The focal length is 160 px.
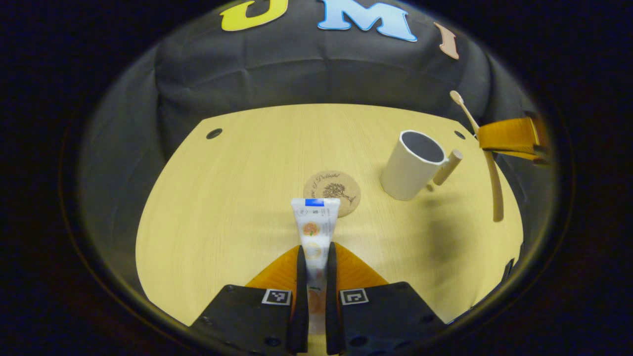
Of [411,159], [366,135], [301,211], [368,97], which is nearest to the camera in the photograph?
[301,211]

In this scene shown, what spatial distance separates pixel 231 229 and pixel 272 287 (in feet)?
0.59

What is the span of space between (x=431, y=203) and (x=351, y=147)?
225mm

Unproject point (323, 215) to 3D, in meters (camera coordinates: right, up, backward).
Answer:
(0.006, -0.032, -0.130)

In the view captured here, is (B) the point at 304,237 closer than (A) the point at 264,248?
Yes

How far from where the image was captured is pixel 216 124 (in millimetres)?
445

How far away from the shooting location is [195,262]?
6.74 inches

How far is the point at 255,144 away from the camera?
353 mm

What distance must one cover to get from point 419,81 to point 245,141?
28.92 inches

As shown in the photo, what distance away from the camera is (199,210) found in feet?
0.77

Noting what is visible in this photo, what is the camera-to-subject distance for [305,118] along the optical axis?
42.9 cm

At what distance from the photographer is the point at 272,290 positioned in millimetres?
67

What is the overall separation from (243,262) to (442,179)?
37.6 centimetres

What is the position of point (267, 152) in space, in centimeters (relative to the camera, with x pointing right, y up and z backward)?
(-10.9, 7.4, -33.4)

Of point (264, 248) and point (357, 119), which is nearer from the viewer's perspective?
point (264, 248)

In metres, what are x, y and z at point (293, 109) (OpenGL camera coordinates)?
(-0.075, 0.277, -0.479)

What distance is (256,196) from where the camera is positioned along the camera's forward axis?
260 millimetres

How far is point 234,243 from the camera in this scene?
0.20 m

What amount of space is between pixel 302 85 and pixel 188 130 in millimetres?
674

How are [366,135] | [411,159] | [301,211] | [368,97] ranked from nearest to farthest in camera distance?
[301,211] → [411,159] → [366,135] → [368,97]

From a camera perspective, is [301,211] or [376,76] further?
[376,76]

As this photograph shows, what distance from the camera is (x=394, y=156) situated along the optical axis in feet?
0.74

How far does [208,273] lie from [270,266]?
172mm
